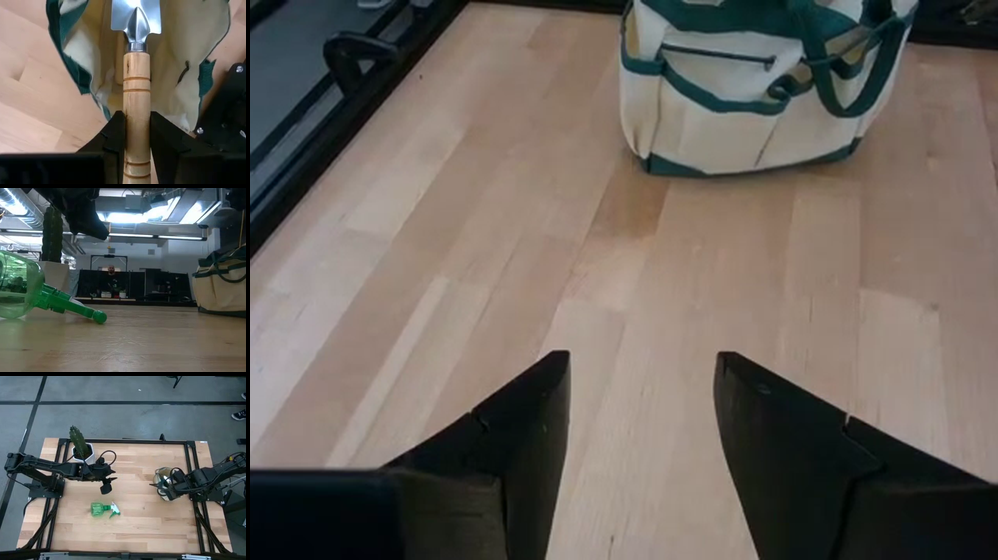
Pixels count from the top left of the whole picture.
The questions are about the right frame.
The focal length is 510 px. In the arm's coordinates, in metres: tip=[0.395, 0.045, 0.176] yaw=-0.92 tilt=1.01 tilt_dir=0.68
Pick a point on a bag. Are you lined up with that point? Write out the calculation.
Bag: pixel (745, 94)
Spot straight below the gripper: (630, 543)
Error right in the image ≈ 0.082 m
Error up in the image ≈ 0.236 m
Image right, in the arm's axes = (cos(yaw), sin(yaw)) = (cos(-0.92), sin(-0.92)) = (0.606, -0.796)
Image up, in the arm's axes = (-sin(yaw), cos(yaw)) = (0.796, 0.606)
Move = error right × image right + error up × image up = 0.082 × (0.606, -0.796) + 0.236 × (0.796, 0.606) = (0.238, 0.078) m
Target = tip + move = (0.395, 0.045) + (0.238, 0.078) = (0.633, 0.123) m
Distance to move = √(0.238² + 0.078²) = 0.250 m
Lined up (within 0.02 m)? 0.250 ≥ 0.02, so no
